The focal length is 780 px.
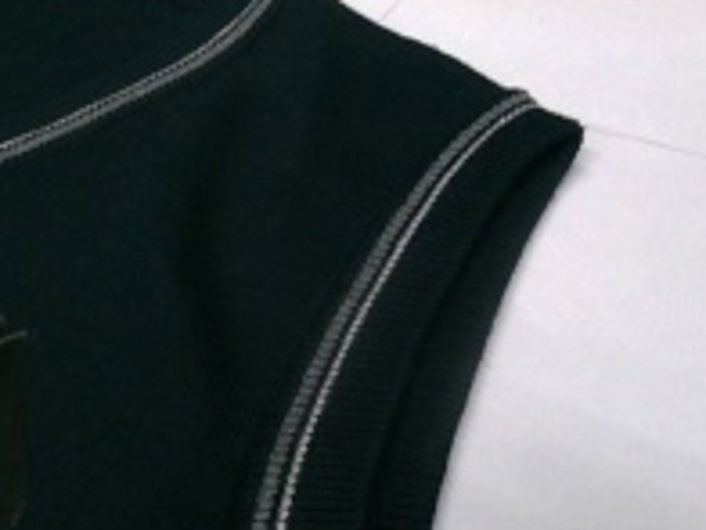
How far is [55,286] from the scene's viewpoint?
0.201 metres

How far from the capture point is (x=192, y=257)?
0.671ft

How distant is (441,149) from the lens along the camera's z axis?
22.6 centimetres

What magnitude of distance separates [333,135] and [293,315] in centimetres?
6.9

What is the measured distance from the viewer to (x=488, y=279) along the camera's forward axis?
196 millimetres

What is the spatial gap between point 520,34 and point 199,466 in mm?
189

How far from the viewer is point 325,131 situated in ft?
0.778

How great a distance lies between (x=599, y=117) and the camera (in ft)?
0.797

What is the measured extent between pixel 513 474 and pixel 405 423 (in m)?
0.025

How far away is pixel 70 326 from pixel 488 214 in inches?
4.35

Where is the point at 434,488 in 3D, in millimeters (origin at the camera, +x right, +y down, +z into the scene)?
(17, 46, 159)

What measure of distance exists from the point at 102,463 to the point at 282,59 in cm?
15.2

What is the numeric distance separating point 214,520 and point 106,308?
67 millimetres

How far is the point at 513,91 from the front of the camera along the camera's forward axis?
24.2 centimetres

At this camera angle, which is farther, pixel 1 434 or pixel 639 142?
pixel 639 142

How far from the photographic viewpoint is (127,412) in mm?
173

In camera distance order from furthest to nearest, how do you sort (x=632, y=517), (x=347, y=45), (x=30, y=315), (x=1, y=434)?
(x=347, y=45), (x=30, y=315), (x=632, y=517), (x=1, y=434)

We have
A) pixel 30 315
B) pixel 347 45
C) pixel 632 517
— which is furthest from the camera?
pixel 347 45

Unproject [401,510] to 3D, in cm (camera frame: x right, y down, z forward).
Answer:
(1.0, 5.0, 15.5)

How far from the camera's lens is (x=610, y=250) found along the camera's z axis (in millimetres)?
205

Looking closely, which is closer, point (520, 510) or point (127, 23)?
point (520, 510)

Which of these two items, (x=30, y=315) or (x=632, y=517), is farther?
(x=30, y=315)

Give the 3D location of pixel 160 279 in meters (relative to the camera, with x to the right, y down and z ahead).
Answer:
(-0.049, 0.004, 0.200)
